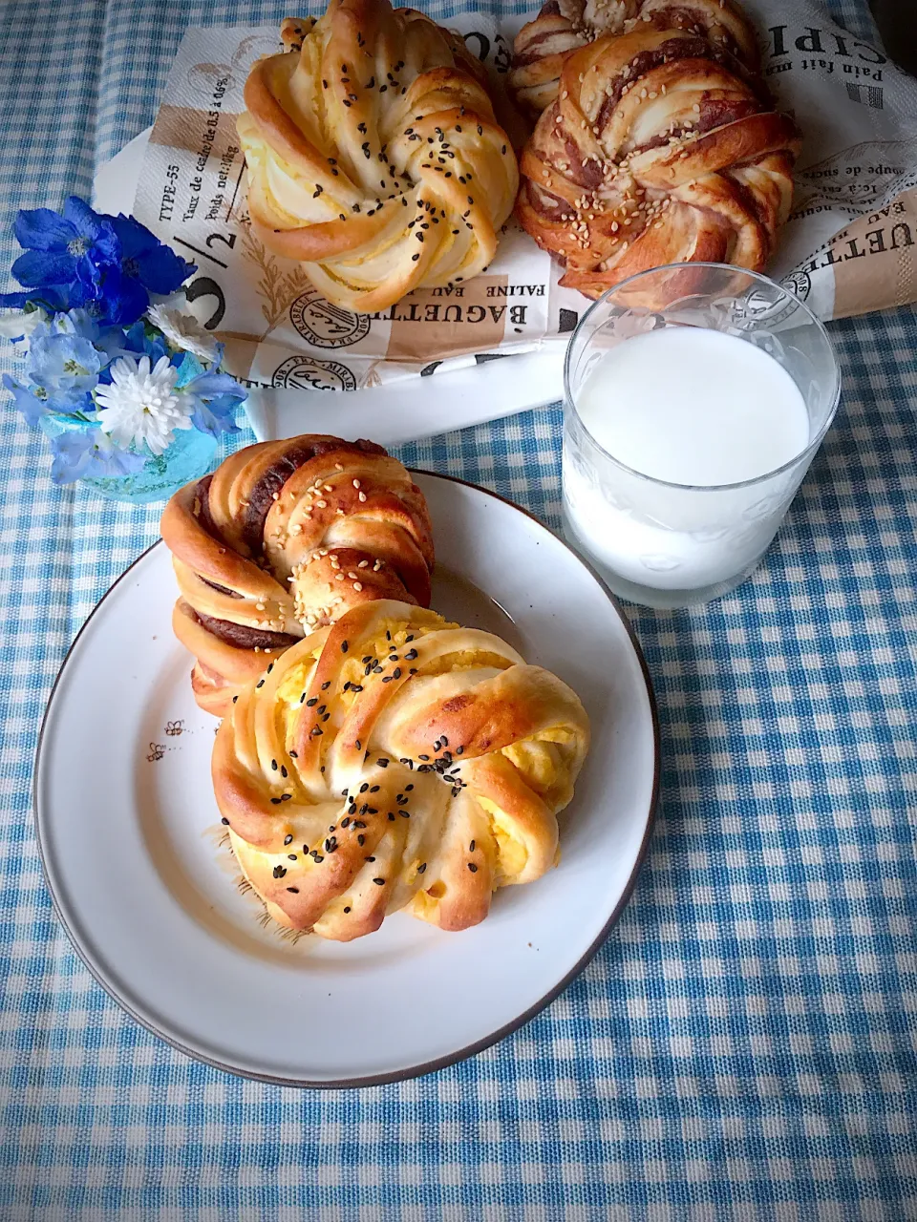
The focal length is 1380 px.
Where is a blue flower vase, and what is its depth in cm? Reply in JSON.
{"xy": [153, 471], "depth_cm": 49.4}
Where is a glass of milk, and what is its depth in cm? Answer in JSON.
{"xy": [689, 427], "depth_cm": 43.6}
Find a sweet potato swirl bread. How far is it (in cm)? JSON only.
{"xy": [396, 772], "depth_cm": 39.7}
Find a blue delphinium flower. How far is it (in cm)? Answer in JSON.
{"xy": [142, 267], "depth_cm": 46.0}
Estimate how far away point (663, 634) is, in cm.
47.3
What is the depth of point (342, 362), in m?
0.525
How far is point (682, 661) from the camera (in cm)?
46.8
